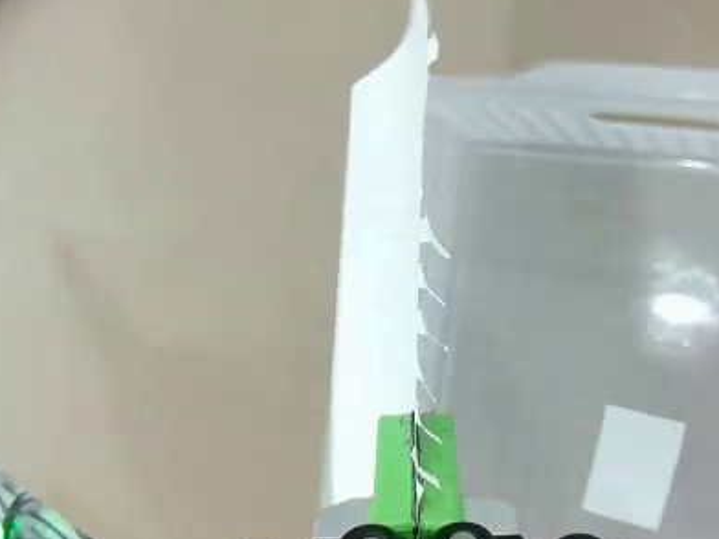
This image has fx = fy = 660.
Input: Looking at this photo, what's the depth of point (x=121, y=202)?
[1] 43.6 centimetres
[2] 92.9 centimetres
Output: 1
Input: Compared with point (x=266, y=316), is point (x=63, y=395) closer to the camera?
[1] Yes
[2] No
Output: 2
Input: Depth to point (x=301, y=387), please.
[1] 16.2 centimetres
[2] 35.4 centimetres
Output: 2
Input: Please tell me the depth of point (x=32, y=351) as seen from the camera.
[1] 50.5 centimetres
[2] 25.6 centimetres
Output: 1
